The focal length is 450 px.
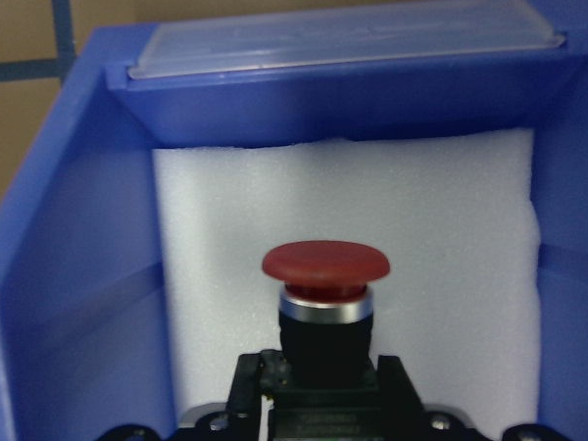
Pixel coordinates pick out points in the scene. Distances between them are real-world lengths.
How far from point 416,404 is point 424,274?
0.09 metres

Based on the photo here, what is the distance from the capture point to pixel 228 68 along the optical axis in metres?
0.17

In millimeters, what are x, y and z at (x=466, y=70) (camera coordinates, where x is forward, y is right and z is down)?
(167, 63, -55)

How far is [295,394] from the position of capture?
5.05 inches

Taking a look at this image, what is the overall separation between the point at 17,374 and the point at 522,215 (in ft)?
0.65

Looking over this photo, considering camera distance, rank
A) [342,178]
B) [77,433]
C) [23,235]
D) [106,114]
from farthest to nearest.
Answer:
[342,178], [106,114], [77,433], [23,235]

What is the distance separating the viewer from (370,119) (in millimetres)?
194

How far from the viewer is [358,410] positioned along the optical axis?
0.423 feet

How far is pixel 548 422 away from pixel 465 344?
0.05 m

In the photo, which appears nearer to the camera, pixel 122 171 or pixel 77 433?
pixel 77 433

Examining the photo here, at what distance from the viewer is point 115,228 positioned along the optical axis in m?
0.17

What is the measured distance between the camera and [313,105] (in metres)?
0.18

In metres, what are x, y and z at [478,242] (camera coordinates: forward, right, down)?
(0.206, 0.083, 0.010)

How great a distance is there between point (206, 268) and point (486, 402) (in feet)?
0.47

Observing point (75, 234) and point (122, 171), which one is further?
point (122, 171)

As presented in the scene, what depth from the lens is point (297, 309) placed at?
0.13 m

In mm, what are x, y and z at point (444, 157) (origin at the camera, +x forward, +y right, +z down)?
(204, 67, -28)

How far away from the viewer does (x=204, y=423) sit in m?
0.11

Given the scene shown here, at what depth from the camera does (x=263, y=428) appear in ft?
0.56

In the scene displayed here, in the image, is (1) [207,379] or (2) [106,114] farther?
(1) [207,379]

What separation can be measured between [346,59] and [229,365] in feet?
0.48

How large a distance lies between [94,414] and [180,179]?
0.336ft

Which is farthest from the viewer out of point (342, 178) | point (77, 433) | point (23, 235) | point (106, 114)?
point (342, 178)
